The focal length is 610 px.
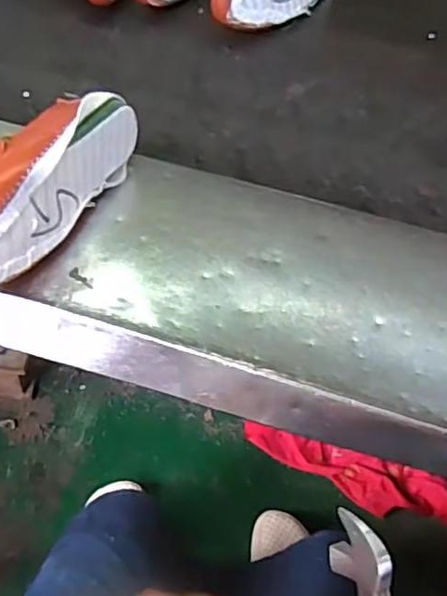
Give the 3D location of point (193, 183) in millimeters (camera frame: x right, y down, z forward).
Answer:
(-35, -115, 654)

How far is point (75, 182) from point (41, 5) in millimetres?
520

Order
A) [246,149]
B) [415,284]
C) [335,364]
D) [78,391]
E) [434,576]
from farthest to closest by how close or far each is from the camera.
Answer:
[78,391] > [434,576] > [246,149] > [415,284] > [335,364]

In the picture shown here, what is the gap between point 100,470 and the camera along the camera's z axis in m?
1.144

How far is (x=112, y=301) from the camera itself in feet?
1.769

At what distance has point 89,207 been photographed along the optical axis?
1.936 feet

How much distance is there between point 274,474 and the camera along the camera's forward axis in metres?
1.176

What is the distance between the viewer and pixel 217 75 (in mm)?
843

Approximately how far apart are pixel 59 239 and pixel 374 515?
89.2 cm

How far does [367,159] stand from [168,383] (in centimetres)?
39.6

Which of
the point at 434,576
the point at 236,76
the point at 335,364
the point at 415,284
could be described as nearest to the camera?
the point at 335,364

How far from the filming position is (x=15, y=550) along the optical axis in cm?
102.9

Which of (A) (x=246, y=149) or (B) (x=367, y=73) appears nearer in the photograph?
(A) (x=246, y=149)

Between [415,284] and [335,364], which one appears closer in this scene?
[335,364]

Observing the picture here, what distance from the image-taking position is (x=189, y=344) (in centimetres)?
51.7

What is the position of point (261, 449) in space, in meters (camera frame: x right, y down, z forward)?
(0.074, 0.310, 1.227)

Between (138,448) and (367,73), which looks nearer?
(367,73)

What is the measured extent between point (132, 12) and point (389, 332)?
639 millimetres

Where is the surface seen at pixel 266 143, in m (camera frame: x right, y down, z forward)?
(0.045, -0.178, 0.766)

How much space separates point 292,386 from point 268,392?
0.79 inches

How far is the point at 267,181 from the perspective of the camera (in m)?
0.732

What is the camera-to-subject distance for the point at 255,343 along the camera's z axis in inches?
20.95

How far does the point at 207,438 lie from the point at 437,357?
29.87 inches
